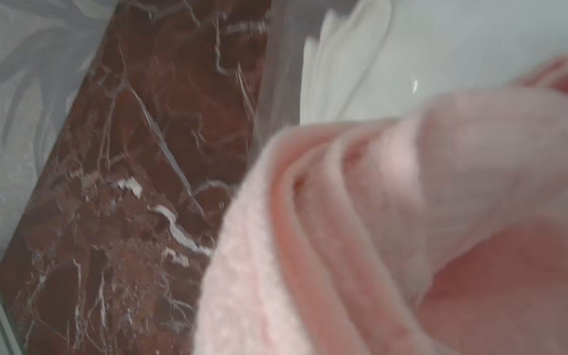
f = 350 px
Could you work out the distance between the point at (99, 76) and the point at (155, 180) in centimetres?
22.4 cm

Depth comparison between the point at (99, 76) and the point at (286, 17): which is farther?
the point at (99, 76)

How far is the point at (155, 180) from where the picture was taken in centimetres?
35.8 cm

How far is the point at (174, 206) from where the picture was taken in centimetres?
33.2 cm

